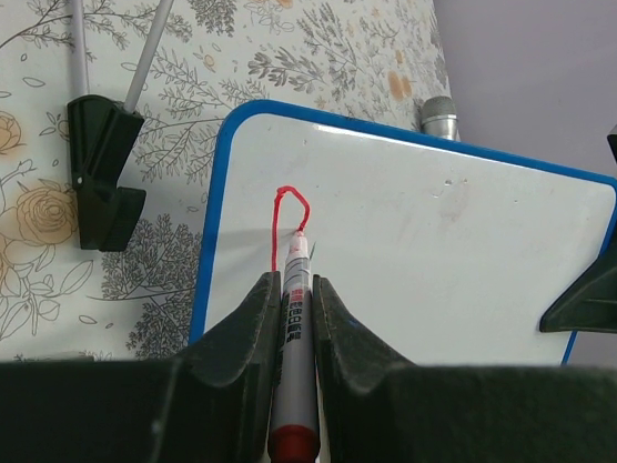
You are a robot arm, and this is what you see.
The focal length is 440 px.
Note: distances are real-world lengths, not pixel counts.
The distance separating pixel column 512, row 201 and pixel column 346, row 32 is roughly 29 cm.
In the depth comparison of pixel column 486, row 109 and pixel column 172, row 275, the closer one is pixel column 172, row 275.
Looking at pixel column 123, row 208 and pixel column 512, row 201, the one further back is pixel column 512, row 201.
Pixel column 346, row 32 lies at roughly 46 cm from the camera.
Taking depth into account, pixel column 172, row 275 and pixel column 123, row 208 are 7 cm apart.
